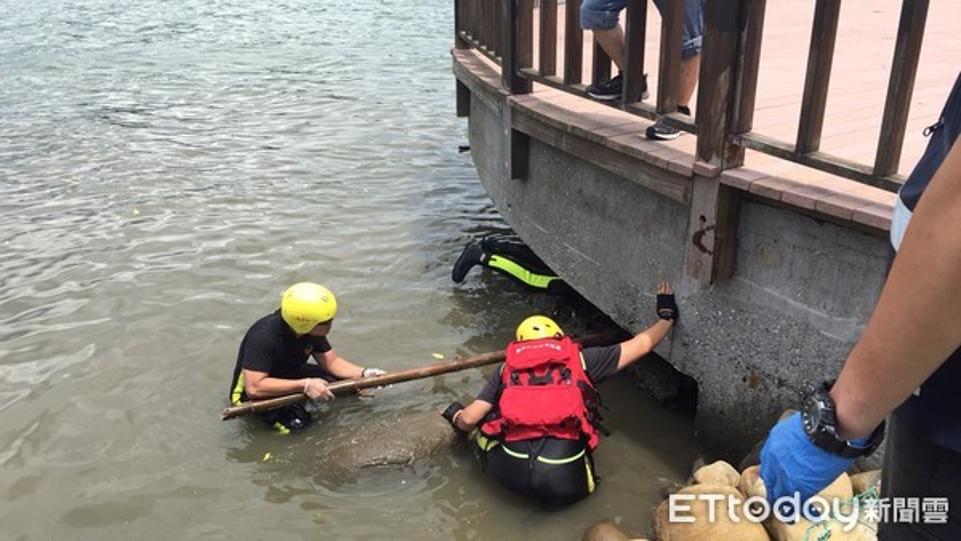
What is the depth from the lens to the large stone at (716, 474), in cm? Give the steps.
Opposite edges: (693, 472), (740, 476)
True size parallel to the image plane ≈ 23.8 cm
Size in pixels = √((740 − 693)² + (476 − 472)²) = 47 px
Focal length ≈ 830 px
Depth = focal length × true size / size in pixels = 830 × 23.8 / 47 = 420.3 cm
